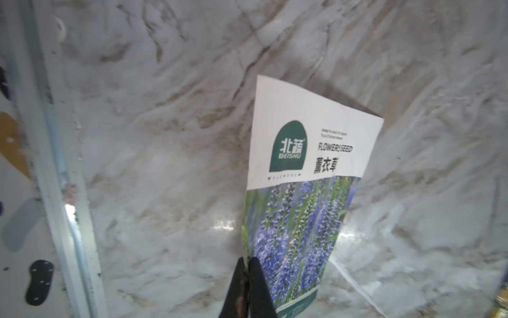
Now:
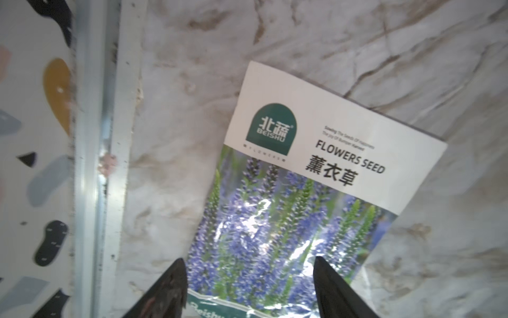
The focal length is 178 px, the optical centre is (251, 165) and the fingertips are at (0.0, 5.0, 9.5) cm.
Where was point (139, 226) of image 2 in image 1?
[111, 238]
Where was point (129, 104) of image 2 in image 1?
[71, 136]
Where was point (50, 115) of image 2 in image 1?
[7, 165]
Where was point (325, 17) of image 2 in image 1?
[205, 30]
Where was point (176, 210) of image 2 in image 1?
[137, 214]
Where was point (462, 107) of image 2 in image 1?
[327, 73]
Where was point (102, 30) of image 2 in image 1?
[30, 78]
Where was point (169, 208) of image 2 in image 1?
[132, 214]
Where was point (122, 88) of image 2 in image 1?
[63, 124]
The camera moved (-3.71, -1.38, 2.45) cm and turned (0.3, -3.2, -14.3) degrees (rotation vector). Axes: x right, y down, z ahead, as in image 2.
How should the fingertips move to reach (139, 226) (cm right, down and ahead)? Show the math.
Match in image 1: (111, 238)
Lens distortion: small
With the camera's turn undone = (111, 238) rotated by (-0.3, 3.2, 14.3) degrees = (113, 202)
Shift in x = 113 - 139 = -26 px
Pixels from centre = 113 - 251 = -138 px
Depth = (focal length * move right - pixels from centre * move ahead) / shift = (178 * (-3.71) - (-138) * 2.45) / (-26) = (-660.38 - (-338.1)) / (-26) = -322.28 / (-26) = 12.4 cm
Right of the camera: about -7.8 cm
Down from the camera: about 4.0 cm
From the fingertips = (right, down, depth) - fingertips = (-7.8, 4.0, 12.4) - (0.0, 5.0, 9.5) = (-7.8, -1.0, 2.9) cm
If I closed now, would that point be between the fingertips? no
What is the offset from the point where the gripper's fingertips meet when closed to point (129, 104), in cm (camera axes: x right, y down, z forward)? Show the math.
Match in image 1: (71, 136)
Lens distortion: small
With the camera's turn undone = (71, 136) rotated by (-0.3, 3.2, 14.3) degrees = (102, 98)
Shift in x = 102 - 129 = -27 px
Pixels from centre = 102 - 251 = -149 px
Depth = (focal length * move right - pixels from centre * move ahead) / shift = (178 * (-3.71) - (-149) * 2.45) / (-27) = (-660.38 - (-365.05)) / (-27) = -295.33 / (-27) = 10.9 cm
Right of the camera: about -7.5 cm
Down from the camera: about -3.5 cm
From the fingertips = (right, down, depth) - fingertips = (-7.5, -3.5, 10.9) - (0.0, 5.0, 9.5) = (-7.5, -8.5, 1.4) cm
If I closed now, would that point be between the fingertips? no
